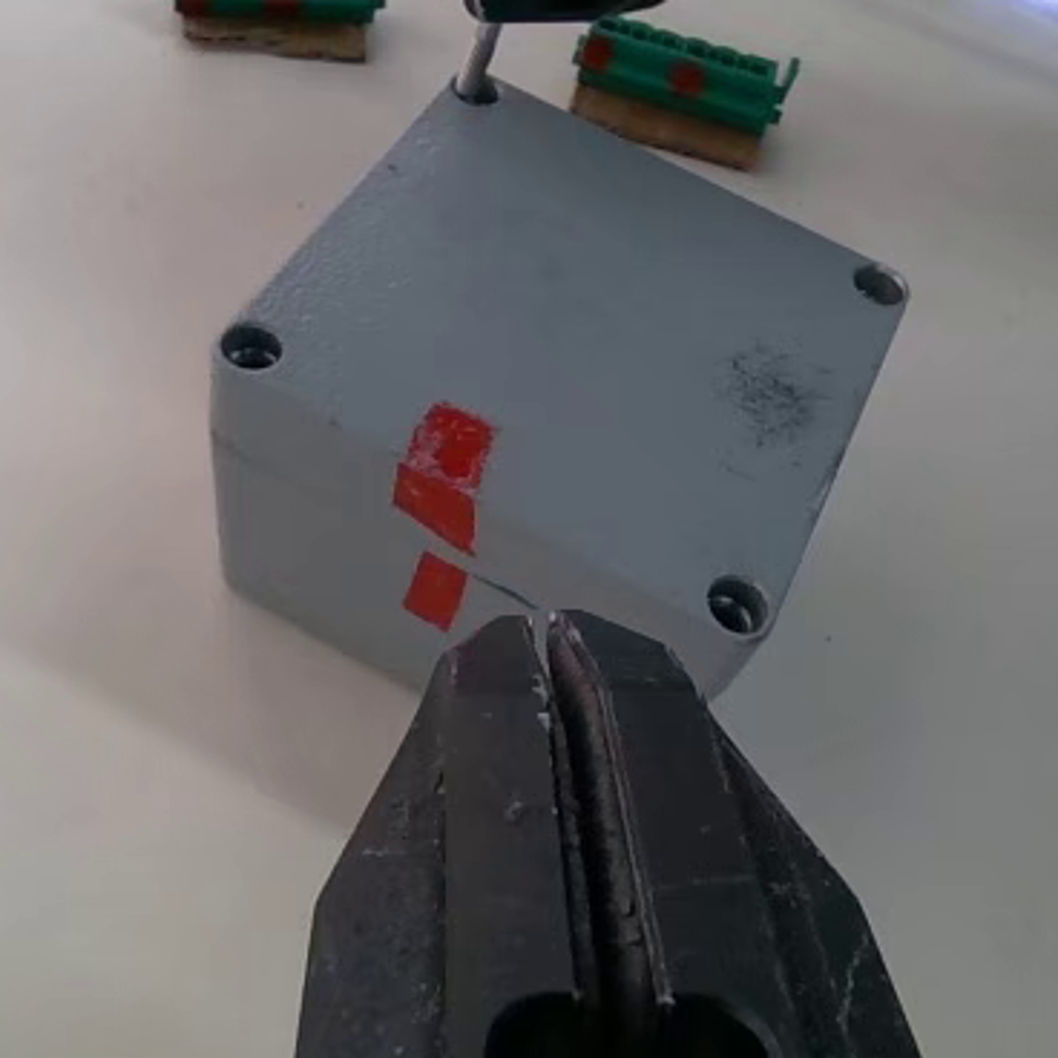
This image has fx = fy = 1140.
Prompt: For a two-finger grasp, how wide is the lid?
(A) 57.4cm
(B) 7.6cm
(C) 29.3cm
(D) 14.9cm
Response: (B) 7.6cm

Prompt: How far from the camera would you say the small screw is?
(A) 24.9cm
(B) 17.1cm
Response: (B) 17.1cm

